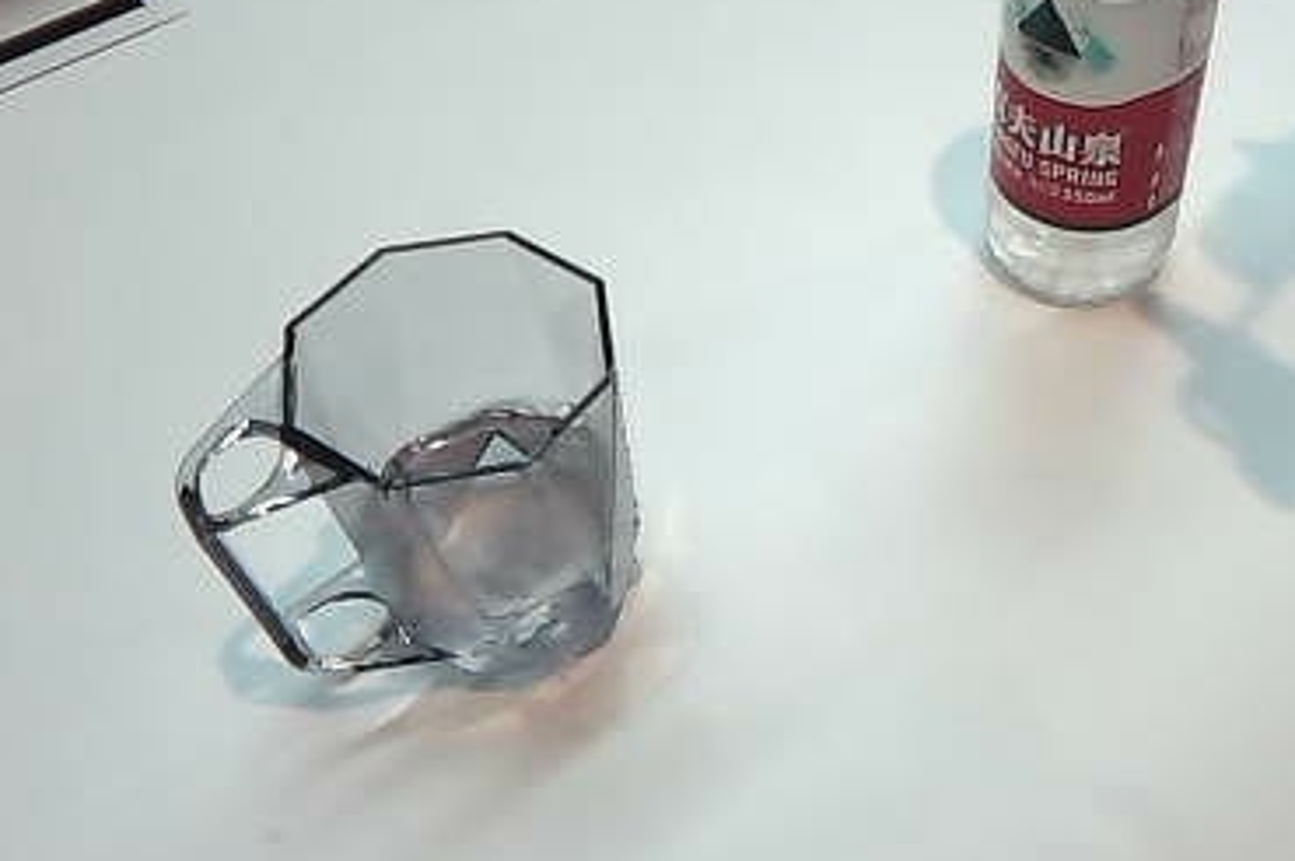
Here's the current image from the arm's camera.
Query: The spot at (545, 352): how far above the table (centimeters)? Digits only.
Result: 7
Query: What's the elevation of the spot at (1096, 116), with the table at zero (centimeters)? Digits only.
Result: 8
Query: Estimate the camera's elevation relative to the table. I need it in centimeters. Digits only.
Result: 39
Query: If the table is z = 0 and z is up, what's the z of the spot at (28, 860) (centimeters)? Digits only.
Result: 0
